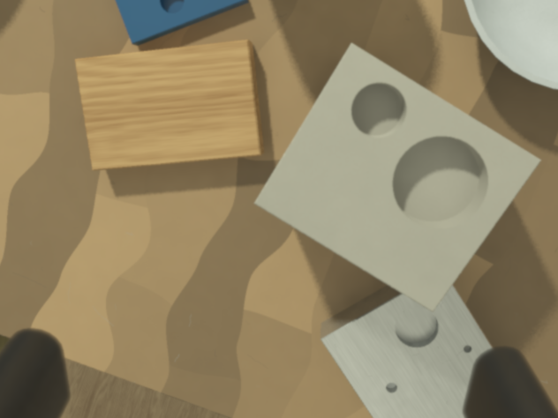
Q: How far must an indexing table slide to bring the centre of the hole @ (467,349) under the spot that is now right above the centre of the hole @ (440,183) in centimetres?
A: 10.4
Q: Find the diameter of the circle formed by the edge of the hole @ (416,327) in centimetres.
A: 2.3
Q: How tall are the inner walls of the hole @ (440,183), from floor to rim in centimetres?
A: 1.3
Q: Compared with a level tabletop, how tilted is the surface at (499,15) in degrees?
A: 39
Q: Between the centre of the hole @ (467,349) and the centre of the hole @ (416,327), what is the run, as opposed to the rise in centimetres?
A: 3.0
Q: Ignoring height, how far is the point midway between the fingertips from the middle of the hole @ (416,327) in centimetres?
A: 9.2
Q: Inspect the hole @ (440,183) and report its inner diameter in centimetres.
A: 3.9
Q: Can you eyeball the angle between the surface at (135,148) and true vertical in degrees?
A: 90
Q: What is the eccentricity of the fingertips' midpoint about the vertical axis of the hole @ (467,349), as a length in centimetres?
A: 11.9
